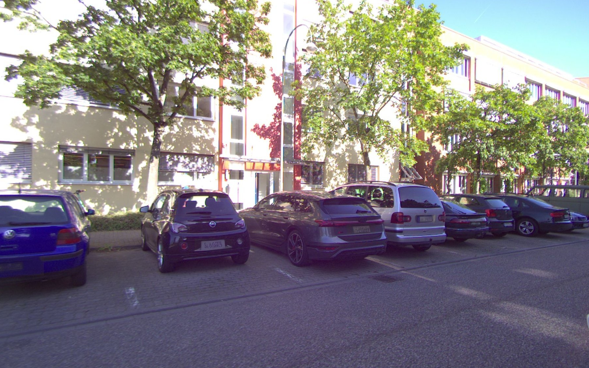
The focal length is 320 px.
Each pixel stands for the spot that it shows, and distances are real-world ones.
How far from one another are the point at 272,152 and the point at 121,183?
785cm

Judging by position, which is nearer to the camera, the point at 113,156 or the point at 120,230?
the point at 120,230

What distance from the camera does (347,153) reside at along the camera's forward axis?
2218 centimetres

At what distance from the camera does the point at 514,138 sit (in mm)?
20660

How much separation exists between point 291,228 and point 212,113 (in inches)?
488

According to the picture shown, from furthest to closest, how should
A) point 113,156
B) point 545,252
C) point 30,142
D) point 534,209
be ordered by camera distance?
point 113,156 > point 30,142 > point 534,209 > point 545,252

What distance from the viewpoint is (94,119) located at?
14.4 metres

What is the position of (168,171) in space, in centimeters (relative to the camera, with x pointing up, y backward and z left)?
(62, -1628, 637)

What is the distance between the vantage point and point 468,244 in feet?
31.2

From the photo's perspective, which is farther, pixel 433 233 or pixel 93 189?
pixel 93 189

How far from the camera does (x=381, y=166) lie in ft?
78.4

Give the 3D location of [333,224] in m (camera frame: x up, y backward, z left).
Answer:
(-0.74, -6.08, -0.73)

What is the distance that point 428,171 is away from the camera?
26795mm

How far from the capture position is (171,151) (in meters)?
16.1

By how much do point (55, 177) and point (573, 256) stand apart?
18002 mm

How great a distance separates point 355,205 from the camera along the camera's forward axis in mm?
6393

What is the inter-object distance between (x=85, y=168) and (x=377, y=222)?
44.7ft

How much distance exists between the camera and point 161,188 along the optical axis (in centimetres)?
1586

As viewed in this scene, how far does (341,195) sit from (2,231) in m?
5.50

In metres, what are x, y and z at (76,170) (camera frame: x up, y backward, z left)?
(0.56, -14.25, 9.70)

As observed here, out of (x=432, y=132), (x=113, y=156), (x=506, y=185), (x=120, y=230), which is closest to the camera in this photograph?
(x=120, y=230)

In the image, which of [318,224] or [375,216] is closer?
[318,224]

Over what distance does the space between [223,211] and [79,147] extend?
462 inches
